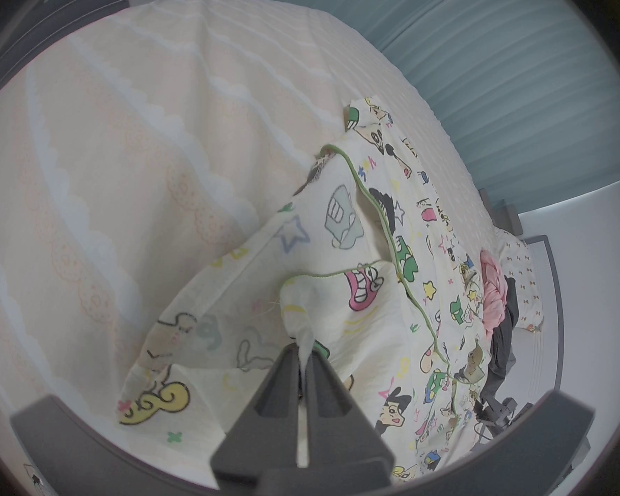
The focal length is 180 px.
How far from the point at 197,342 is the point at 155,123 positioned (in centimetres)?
13.5

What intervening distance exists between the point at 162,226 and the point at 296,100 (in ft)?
0.564

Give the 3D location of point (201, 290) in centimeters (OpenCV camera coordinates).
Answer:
(-4.8, 1.8, 7.1)

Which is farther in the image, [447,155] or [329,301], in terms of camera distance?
[447,155]

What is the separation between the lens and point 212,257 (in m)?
0.087

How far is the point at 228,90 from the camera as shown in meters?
0.114

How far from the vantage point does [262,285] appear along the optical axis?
0.090m

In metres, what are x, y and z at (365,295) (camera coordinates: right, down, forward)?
(0.044, 0.037, 0.138)

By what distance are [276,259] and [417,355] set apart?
0.614 ft

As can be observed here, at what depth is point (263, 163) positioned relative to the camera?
118 mm

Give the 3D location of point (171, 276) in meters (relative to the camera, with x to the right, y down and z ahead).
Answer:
(-0.068, 0.014, 0.074)

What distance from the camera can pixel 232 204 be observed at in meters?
0.099

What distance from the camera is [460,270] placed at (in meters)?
0.300

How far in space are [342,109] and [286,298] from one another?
223mm

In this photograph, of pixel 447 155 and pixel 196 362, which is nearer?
pixel 196 362

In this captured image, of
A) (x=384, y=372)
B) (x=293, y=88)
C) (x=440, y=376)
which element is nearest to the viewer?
(x=384, y=372)

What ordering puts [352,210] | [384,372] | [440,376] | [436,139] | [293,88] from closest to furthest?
[384,372], [352,210], [293,88], [440,376], [436,139]

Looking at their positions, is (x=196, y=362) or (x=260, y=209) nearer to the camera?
(x=196, y=362)

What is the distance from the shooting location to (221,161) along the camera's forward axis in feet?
0.331

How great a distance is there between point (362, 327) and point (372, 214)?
0.314ft

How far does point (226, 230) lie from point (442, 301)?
0.922ft

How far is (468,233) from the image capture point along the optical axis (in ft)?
1.381

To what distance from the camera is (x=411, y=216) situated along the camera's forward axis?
21.1cm
